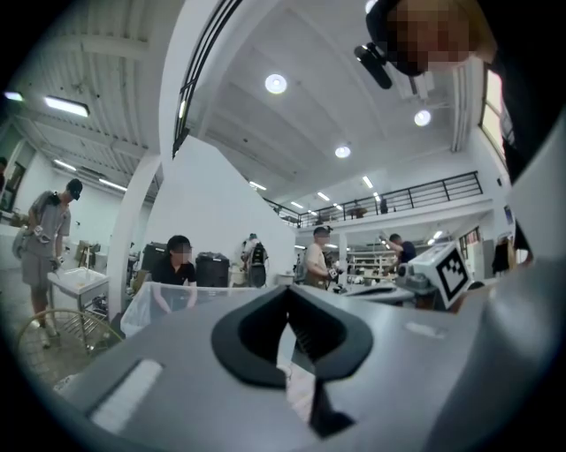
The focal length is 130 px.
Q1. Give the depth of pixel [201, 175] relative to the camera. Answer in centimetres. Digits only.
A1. 271.1

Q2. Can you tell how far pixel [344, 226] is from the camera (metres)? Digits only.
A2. 5.098

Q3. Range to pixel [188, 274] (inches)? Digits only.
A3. 44.0

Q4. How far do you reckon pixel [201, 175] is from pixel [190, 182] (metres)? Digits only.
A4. 0.314

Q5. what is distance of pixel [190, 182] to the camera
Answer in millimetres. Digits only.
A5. 2520

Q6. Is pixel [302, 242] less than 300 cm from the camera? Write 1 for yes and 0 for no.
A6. 0

